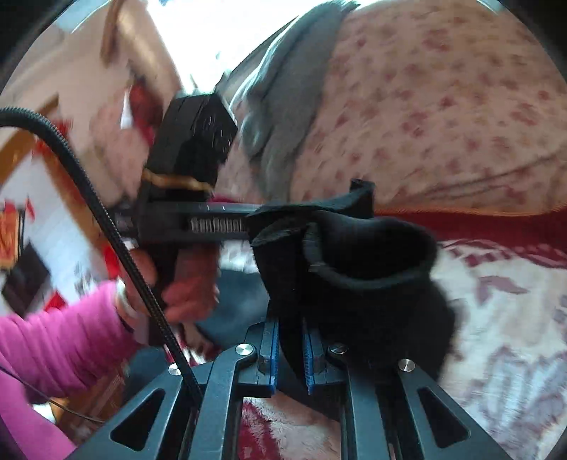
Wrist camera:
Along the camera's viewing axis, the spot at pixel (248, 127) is 60.1 cm out.
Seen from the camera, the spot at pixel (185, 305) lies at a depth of 15.7 cm.
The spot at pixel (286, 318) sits 10.3 cm from the camera.
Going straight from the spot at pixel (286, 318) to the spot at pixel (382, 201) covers 38.7 cm.
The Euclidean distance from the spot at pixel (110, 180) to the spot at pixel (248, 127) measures 155.1 cm.
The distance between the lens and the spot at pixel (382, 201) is 40.9 cm.
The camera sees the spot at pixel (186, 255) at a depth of 14.4 cm.
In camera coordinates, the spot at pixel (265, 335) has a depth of 8.9 cm.
